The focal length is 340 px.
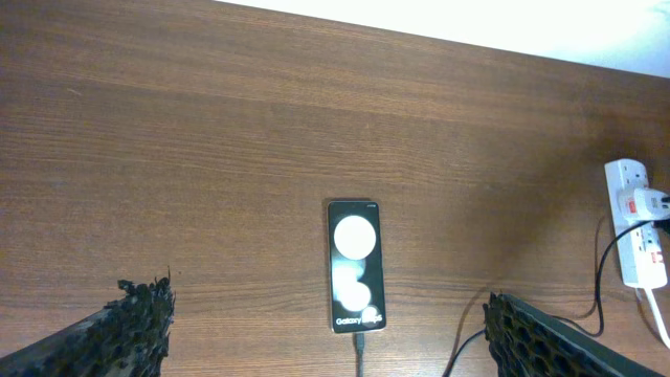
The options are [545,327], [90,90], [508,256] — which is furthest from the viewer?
[508,256]

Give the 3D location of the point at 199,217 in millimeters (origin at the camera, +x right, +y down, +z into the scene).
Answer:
(-167, 34, 415)

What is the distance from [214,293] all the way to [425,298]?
0.272 m

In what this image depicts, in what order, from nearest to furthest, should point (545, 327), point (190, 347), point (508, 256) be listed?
point (545, 327)
point (190, 347)
point (508, 256)

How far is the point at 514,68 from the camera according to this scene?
58.9 centimetres

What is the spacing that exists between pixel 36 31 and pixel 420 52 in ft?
1.727

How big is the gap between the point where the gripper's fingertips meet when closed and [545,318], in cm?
5.3

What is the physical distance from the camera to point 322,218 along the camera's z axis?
1.479 ft

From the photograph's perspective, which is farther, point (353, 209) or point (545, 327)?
point (353, 209)

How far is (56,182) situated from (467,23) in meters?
0.605

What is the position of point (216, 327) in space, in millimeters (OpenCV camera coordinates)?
(-139, 160, 392)

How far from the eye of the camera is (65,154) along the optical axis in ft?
1.299

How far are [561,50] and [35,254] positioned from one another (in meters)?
0.827

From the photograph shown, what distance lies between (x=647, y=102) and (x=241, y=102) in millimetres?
755

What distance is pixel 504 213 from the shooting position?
20.38 inches

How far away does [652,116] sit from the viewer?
64.3 centimetres

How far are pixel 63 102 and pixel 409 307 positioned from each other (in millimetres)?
505

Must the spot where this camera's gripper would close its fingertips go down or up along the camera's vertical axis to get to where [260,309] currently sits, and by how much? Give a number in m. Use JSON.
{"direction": "down", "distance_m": 0.111}

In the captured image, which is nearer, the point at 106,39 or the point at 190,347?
the point at 190,347

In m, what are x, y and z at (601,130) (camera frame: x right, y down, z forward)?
(0.478, -0.106, 0.604)

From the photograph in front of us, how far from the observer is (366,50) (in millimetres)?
526

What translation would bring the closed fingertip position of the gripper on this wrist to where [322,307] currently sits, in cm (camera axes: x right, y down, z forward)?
(-1.5, 11.4, 33.0)

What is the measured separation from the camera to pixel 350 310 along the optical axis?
0.427 metres

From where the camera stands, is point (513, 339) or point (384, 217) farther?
point (384, 217)

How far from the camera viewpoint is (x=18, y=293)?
35.6 centimetres

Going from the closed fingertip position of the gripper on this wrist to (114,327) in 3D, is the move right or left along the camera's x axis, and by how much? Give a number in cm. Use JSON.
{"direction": "left", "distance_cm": 4.6}

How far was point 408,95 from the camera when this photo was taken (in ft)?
1.724
